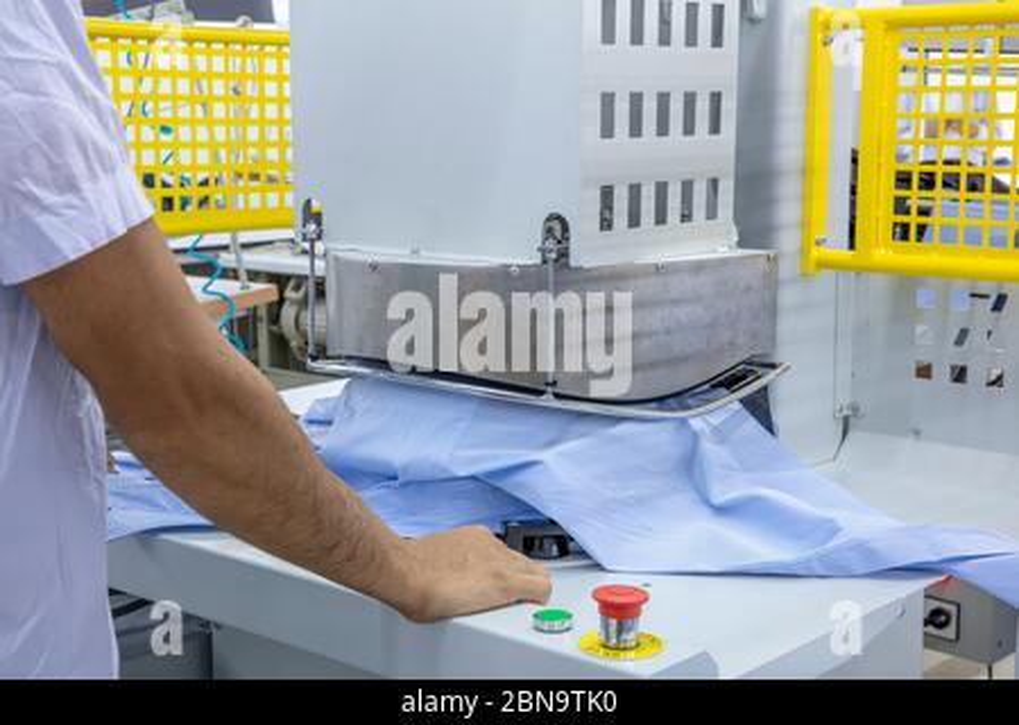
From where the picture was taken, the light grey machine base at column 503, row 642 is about 187 centimetres away.
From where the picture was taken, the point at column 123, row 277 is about 164 centimetres away.
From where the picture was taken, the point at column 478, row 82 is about 213 centimetres away.
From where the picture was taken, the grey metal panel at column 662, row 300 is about 215 centimetres away.
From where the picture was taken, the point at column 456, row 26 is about 214 centimetres away.
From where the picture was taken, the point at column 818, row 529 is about 208 centimetres away.
